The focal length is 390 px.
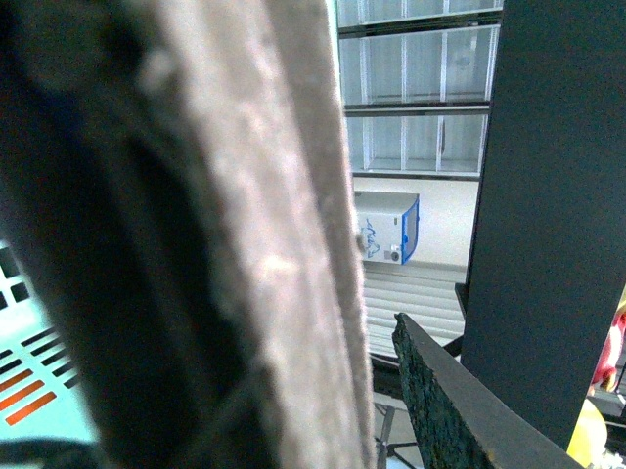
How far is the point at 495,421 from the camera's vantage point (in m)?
0.065

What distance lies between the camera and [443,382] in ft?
0.244

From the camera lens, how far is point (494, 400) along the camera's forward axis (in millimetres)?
70

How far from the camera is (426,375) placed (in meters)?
0.080

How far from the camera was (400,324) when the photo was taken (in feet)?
0.327

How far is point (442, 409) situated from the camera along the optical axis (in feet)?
0.240

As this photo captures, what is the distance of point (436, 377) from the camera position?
0.076 m

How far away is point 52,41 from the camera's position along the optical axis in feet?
0.202
